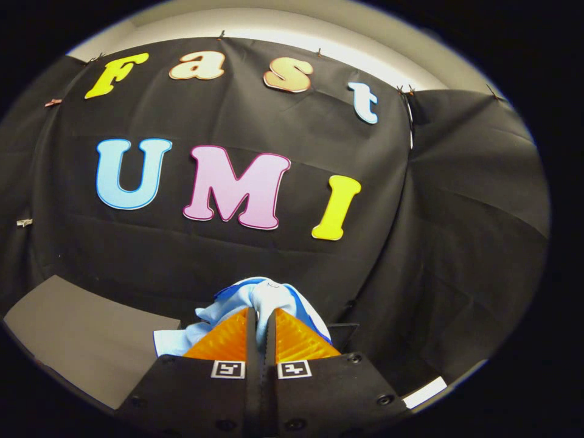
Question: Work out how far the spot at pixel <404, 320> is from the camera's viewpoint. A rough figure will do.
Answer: 695 mm

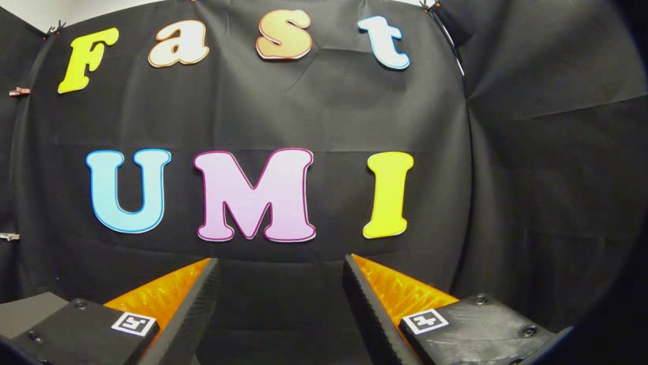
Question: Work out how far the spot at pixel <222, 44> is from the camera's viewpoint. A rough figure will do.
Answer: 735 mm

